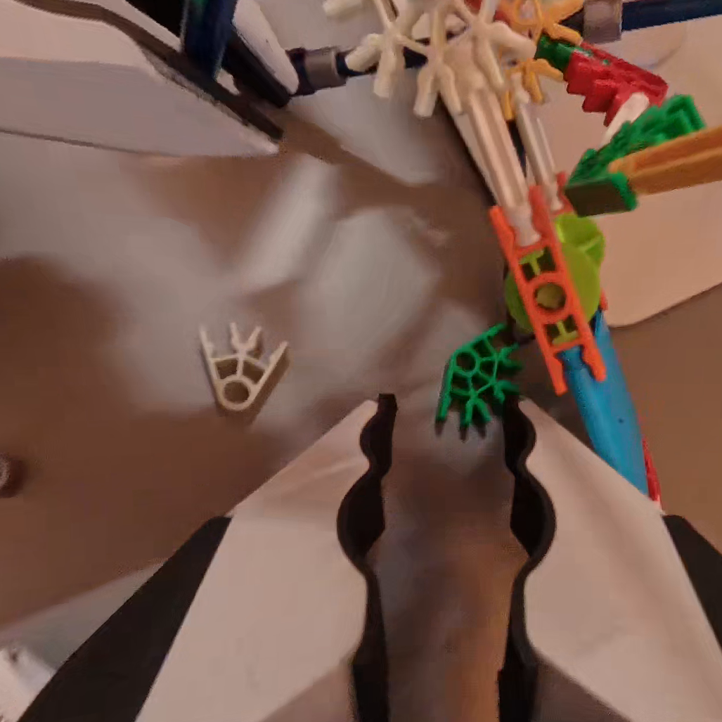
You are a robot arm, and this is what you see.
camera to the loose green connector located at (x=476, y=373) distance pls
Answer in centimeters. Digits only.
16.9
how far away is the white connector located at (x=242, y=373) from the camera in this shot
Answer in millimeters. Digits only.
164
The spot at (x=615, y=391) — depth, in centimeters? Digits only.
11.9
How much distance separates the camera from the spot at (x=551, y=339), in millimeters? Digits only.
111
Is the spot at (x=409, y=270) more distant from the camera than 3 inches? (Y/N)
Y
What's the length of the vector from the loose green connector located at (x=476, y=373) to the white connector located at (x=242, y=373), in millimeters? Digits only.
67
